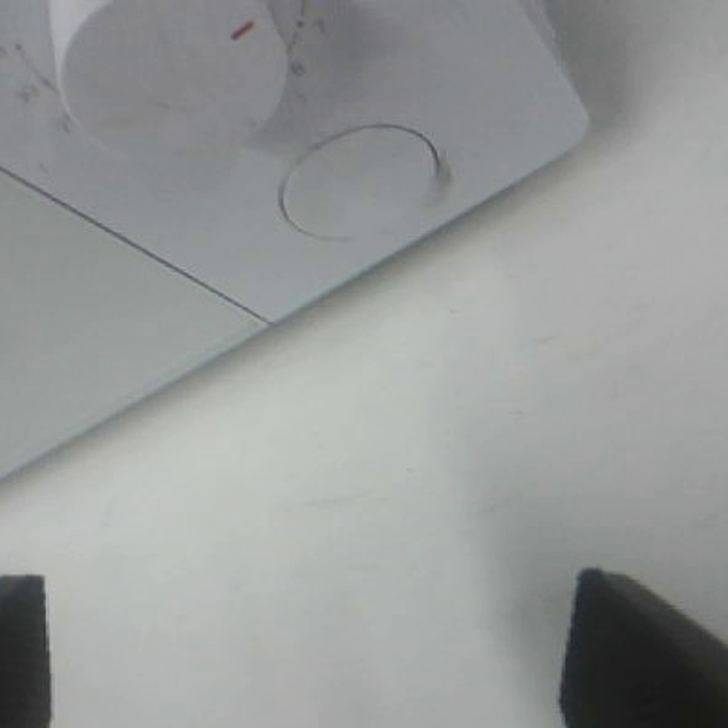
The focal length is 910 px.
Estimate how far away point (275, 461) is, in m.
0.257
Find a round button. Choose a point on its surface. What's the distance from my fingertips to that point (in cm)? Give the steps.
Where the fingertips would meet: pixel (305, 640), depth: about 12.0 cm
Round button: pixel (359, 178), depth: about 20.1 cm
Ahead = object depth - fingertip depth = 20.1 - 12.0 = 8.1 cm
Right of the fingertips: about 1.2 cm
Down from the fingertips: about -8.1 cm
Total distance = sqrt(ahead^2 + right^2 + down^2) = sqrt(8.1^2 + 1.2^2 + (-8.1)^2) = 11.5 cm
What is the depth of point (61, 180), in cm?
18.3
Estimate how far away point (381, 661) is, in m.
0.218
